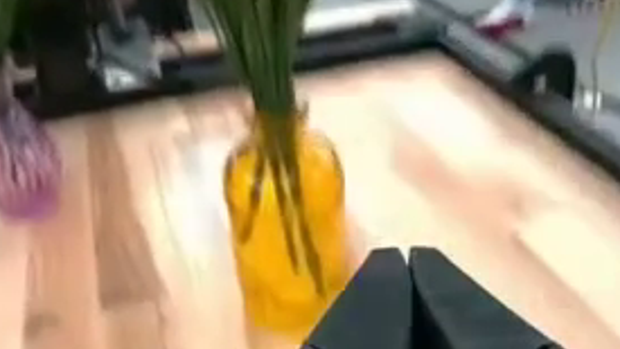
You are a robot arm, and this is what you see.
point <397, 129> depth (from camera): 60.8 centimeters
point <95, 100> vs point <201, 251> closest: Point <201, 251>
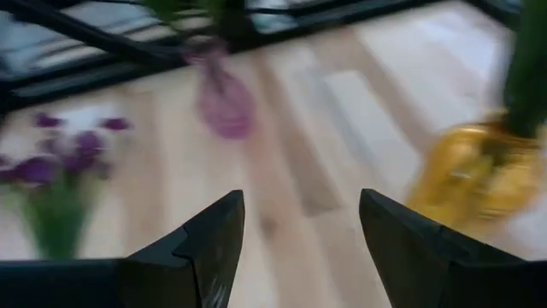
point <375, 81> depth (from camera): 35.7 centimeters
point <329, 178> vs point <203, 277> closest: Point <203, 277>
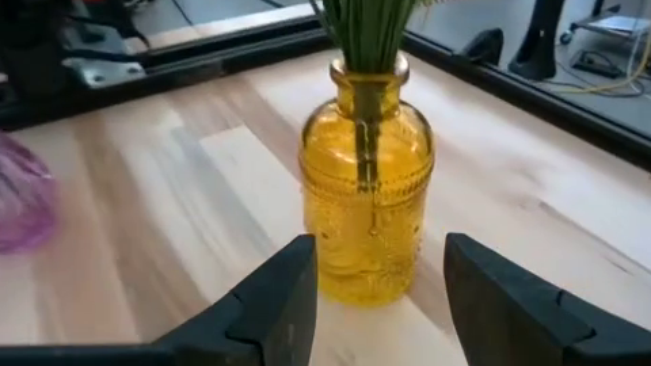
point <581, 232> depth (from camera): 28.3 centimeters
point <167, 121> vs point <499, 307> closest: Point <499, 307>
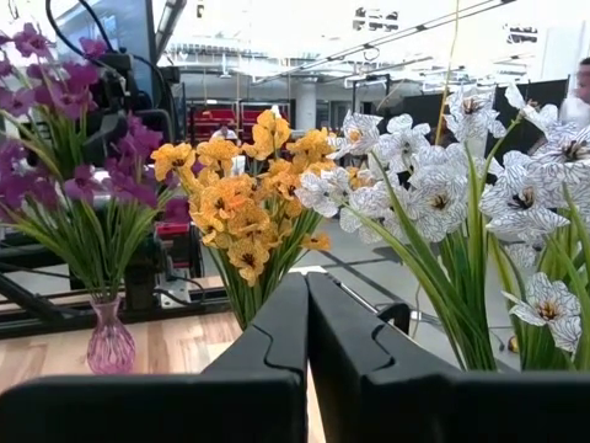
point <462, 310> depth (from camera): 24.0 centimeters
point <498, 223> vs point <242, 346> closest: Point <242, 346>
